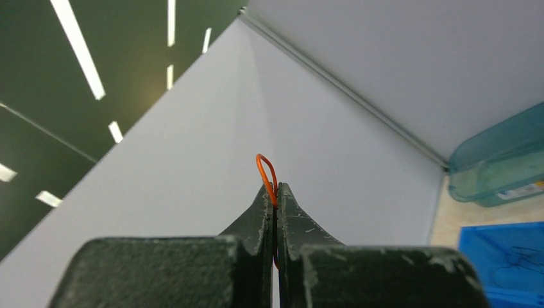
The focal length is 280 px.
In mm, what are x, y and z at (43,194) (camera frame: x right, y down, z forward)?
(-1996, 344, 2349)

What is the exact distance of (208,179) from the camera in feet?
2.447

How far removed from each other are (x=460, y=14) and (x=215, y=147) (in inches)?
27.91

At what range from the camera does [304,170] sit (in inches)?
33.58

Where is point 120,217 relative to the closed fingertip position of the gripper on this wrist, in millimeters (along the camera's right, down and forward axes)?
(-364, 129, 495)

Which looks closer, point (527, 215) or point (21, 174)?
point (527, 215)

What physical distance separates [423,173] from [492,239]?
40.2 cm

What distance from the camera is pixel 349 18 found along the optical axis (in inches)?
31.91

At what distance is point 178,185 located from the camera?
2.342ft

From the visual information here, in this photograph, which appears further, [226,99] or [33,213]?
[33,213]

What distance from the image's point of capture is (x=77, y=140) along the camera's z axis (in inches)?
98.30

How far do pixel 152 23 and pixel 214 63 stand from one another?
2.160m

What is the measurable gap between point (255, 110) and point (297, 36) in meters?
0.312

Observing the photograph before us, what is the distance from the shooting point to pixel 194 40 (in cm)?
327.6

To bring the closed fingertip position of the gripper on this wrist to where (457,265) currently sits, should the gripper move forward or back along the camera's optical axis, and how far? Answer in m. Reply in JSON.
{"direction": "back", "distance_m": 0.117}

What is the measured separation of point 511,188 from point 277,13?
0.834 m

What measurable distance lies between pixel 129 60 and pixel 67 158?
1032 mm

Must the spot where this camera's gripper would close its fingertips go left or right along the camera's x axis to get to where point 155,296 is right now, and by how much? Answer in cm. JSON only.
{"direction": "left", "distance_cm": 1.6}

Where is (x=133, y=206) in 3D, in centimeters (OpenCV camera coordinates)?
(-34.4, 12.5, 66.1)

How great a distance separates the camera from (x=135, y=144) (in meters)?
0.708

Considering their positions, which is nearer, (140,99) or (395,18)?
(395,18)

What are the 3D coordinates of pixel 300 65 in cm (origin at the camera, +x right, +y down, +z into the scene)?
(8.5, -31.4, 98.0)

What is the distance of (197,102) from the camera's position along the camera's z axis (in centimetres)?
80.4

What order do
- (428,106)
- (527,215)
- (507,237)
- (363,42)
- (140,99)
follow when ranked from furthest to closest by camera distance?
(140,99) > (428,106) > (363,42) > (527,215) > (507,237)

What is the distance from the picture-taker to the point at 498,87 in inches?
29.67

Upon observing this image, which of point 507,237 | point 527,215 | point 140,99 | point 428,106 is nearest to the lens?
point 507,237

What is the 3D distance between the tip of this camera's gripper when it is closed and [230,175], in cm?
63.6
